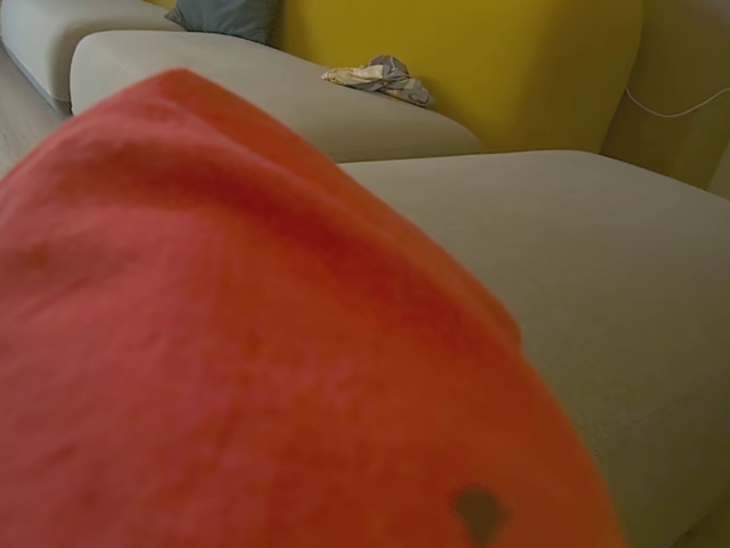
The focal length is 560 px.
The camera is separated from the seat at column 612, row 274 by 56.9 centimetres.
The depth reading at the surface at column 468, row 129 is 114.8 centimetres.
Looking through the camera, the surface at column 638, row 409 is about 42.8 centimetres away.
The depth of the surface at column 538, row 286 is 52.0 centimetres.
